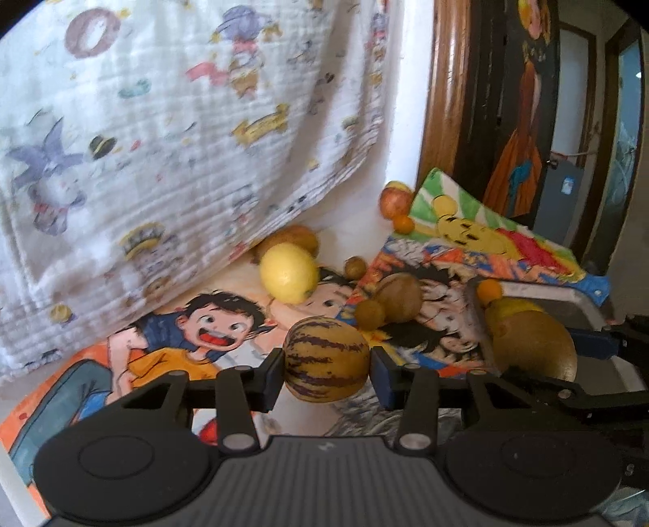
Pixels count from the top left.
**Which side of the image would the red-yellow apple move toward on its way to the smooth yellow lemon, the left or the right?**
left

**Does the small round brown fruit at column 370, row 313 measure under 15 millimetres across? Return a boolean.**
False

**Relative to the camera, is the silver metal tray at column 576, row 302 closer or farther than the tiny orange fruit at column 404, row 224?**
closer

**From where the camera sits, is the small round brown fruit at column 370, row 313 farther or closer than the large brown oval kiwi at column 534, row 347?**
farther

**To reach the white printed cloth at column 183, row 134, does the small orange fruit at column 490, row 290 need to go left or right, judging by the image?**
left

